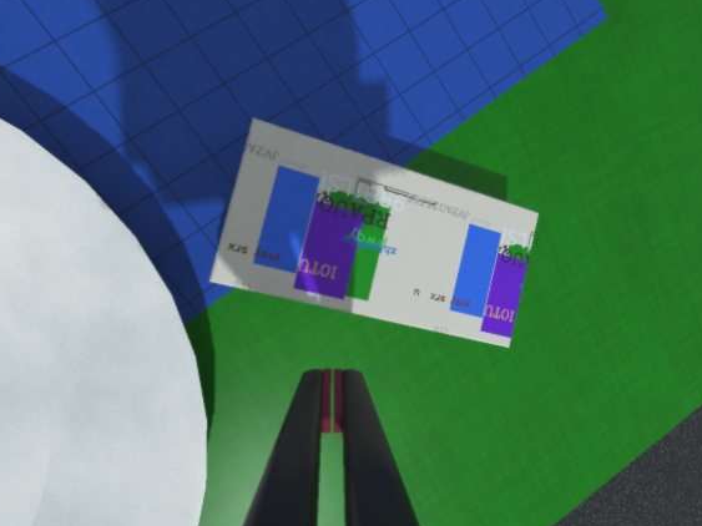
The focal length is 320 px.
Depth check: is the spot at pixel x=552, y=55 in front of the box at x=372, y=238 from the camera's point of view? Nope.
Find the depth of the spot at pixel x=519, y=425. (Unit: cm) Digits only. 16.1
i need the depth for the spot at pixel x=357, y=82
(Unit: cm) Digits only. 13.4
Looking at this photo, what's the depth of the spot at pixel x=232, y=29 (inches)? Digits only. 4.8
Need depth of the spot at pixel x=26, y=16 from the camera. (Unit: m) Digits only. 0.104
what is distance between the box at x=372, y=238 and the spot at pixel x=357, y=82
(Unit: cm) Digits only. 7.0
